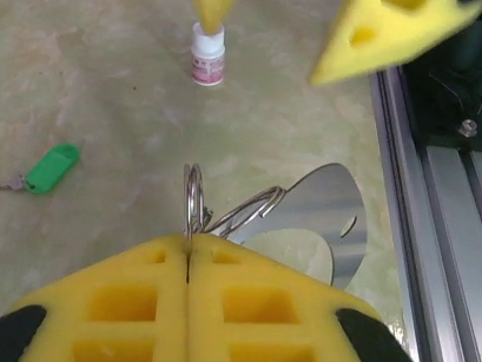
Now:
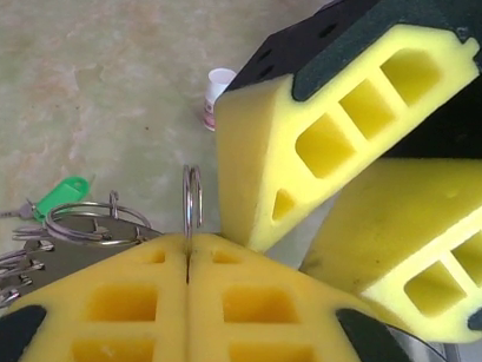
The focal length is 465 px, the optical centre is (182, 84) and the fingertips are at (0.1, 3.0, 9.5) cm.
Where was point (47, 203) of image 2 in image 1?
[37, 173]
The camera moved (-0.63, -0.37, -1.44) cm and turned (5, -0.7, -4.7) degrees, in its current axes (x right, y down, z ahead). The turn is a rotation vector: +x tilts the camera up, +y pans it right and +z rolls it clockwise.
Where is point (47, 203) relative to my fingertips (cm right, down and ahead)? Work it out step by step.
Same point in image 1: (37, 173)
Lens distortion: small
With the camera's turn undone = (37, 173) rotated by (-5, 0.7, 4.7) degrees = (32, 203)
Shift in x = 32 - 47 = -15 px
Pixels from centre = 32 - 182 = -150 px
Depth = (focal length · move right - pixels from centre · move ahead) / shift = (465 · (-0.63) - (-150) · (-1.44)) / (-15) = (-292.95 - 216) / (-15) = -508.95 / (-15) = 33.9 cm
Right of the camera = (x - centre x) · depth / focal length = (47 - 182) · 33.9 / 465 = -9.8 cm
Down from the camera = (y - centre y) · depth / focal length = (203 - 84) · 33.9 / 465 = 8.7 cm
Offset = (right, down, depth) - fingertips = (-9.8, 8.7, 33.9) - (0.1, 3.0, 9.5) = (-9.9, 5.7, 24.4) cm
If I closed now, would that point be between the fingertips? no
